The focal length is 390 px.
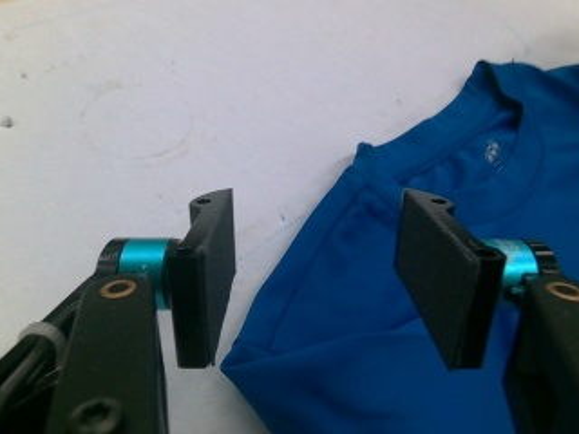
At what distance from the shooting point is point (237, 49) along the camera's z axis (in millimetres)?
226

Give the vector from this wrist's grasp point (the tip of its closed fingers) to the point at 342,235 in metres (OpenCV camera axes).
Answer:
(0.014, 0.000, 0.043)

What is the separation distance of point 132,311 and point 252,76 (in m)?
0.179

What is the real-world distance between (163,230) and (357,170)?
8.2 centimetres

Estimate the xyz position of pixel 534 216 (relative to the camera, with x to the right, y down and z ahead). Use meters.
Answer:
(0.115, 0.000, 0.185)

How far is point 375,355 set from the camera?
0.128 meters

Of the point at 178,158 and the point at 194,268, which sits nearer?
the point at 194,268

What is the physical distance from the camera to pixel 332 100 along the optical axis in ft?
0.700

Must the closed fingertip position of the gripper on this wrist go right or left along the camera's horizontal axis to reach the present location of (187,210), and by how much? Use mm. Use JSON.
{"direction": "left", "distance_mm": 49}

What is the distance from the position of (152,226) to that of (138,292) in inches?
3.56

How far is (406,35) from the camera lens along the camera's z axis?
266mm

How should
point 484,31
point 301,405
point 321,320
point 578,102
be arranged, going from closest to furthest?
point 301,405, point 321,320, point 578,102, point 484,31

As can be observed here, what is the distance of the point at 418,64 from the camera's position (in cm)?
24.8

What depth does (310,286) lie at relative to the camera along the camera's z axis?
0.477ft

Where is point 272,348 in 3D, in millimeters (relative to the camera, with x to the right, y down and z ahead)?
(-6, 42, 127)

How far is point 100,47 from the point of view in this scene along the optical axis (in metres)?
0.207

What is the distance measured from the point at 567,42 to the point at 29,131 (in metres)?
0.364

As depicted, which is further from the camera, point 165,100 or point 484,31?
point 484,31

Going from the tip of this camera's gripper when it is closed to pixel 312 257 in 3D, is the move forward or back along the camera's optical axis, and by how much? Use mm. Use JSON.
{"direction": "forward", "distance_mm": 36}

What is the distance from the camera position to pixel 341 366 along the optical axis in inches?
4.82

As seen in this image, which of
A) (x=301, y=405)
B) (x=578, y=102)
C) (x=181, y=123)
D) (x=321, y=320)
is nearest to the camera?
(x=301, y=405)

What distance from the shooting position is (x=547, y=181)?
19.9 centimetres

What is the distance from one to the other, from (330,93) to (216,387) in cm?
16.1

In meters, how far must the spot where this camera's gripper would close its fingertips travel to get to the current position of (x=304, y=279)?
0.036

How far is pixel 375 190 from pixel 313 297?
0.175ft

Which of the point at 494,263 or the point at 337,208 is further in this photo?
the point at 337,208

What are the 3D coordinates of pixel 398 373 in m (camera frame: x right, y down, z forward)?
(0.035, 0.051, 0.128)
